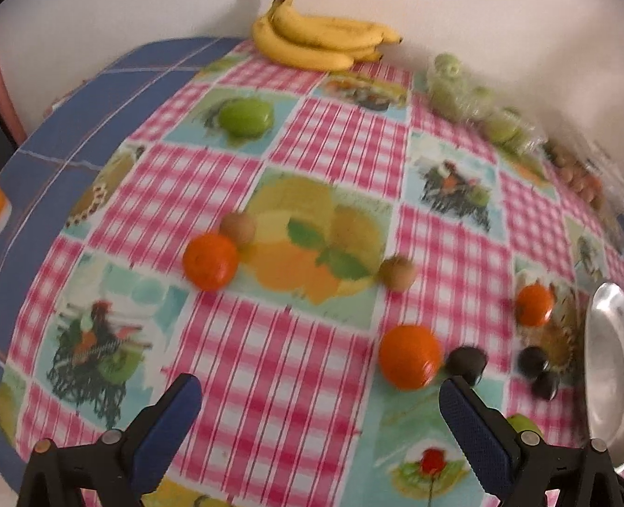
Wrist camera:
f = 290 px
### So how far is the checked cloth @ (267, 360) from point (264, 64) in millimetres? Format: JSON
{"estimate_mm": 398}

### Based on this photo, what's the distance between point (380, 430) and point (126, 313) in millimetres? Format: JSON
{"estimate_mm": 188}

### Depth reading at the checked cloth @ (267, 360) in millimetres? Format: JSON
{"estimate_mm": 166}

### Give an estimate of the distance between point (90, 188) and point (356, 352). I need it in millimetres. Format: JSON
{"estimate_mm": 286}

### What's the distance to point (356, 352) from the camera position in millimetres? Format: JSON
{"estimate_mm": 174}

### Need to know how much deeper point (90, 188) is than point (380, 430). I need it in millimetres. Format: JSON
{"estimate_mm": 69}

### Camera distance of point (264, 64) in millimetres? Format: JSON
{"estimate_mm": 354}

